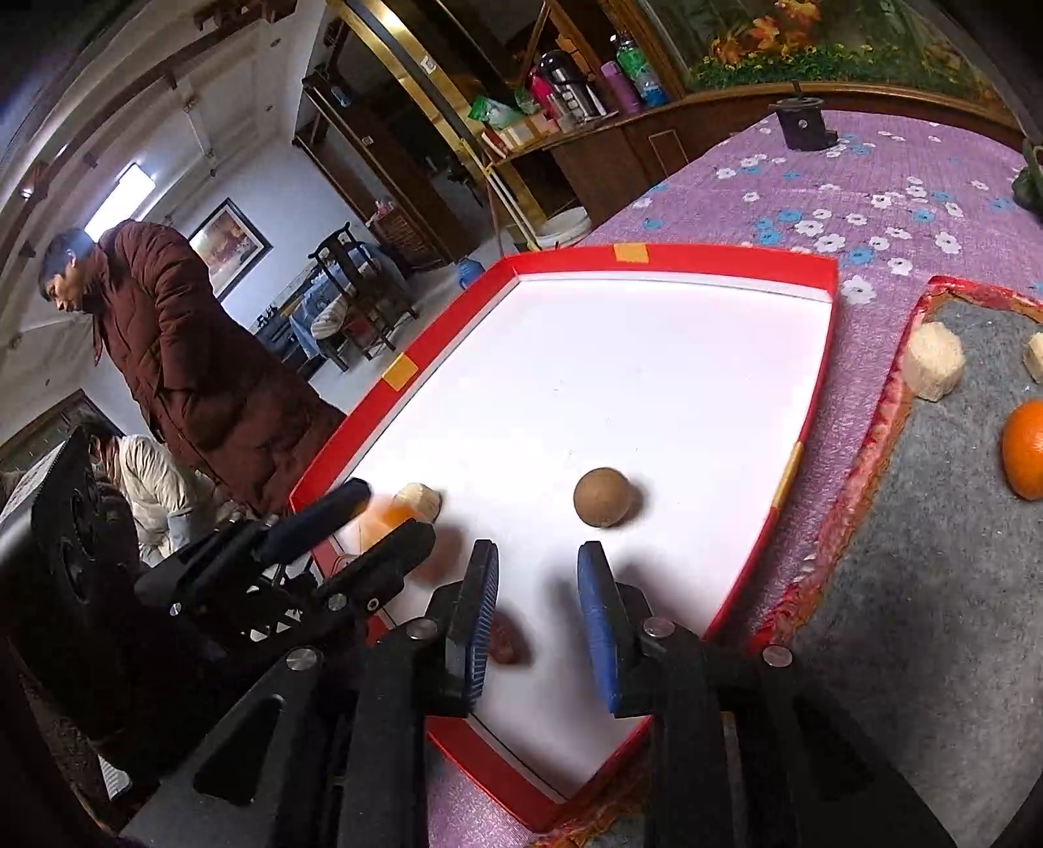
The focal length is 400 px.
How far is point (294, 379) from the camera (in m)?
0.812
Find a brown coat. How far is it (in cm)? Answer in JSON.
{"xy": [229, 410], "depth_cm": 69.2}
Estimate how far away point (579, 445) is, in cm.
18.3
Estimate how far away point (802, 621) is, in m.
0.093
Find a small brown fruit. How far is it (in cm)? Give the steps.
Location: (603, 496)
Edges: (575, 511), (629, 484)
Apparent span = √((629 − 575)² + (511 − 484)²) = 60 px
True span ≈ 2.1 cm
Distance from the camera = focal length × true span ÷ apparent span = 400 × 2.1 ÷ 60 = 14.0 cm
